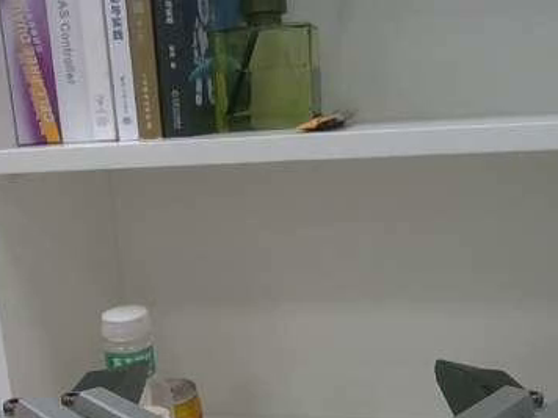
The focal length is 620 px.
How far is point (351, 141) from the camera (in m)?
0.422
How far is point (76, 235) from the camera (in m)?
0.633
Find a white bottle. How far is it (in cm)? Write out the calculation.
Location: (127, 335)
Opposite edges: (104, 340), (152, 340)
Apparent size = 152 − 104 = 48 px
Real size ≈ 4.0 cm
Depth = focal length × real size / apparent size = 620 × 4.0 / 48 = 51.7 cm
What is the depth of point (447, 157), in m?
0.643
